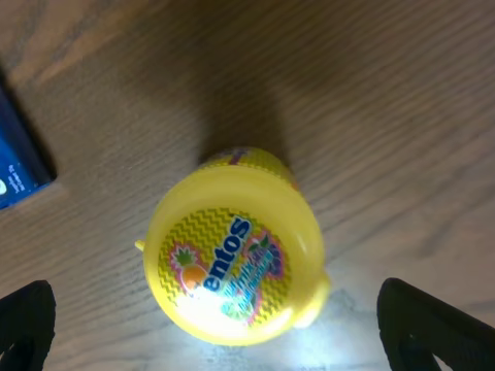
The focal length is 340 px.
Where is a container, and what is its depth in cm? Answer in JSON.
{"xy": [233, 245], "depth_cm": 9.2}
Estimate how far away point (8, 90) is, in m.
0.192
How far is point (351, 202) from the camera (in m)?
0.176
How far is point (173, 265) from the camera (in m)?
0.096
